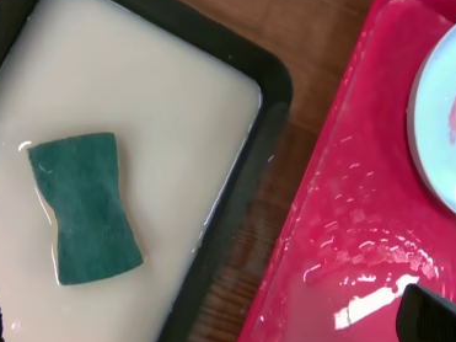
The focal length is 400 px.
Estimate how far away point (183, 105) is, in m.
0.285
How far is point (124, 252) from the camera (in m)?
0.253
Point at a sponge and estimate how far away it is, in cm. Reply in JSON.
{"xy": [85, 207], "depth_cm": 25.0}
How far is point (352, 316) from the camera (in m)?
0.311
